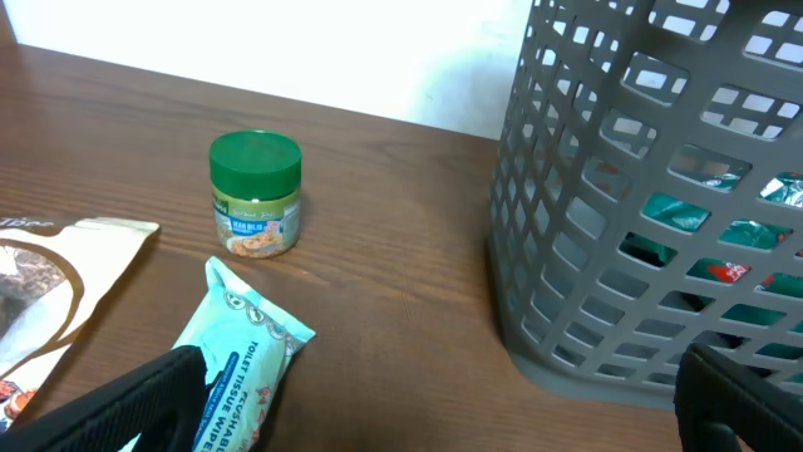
How much jaw opening does the small green-lidded jar at <255, 156> require? [cm]
=> 6.0 centimetres
So how long's the small green-lidded jar at <255, 156>? [cm]
=> 10.0 centimetres
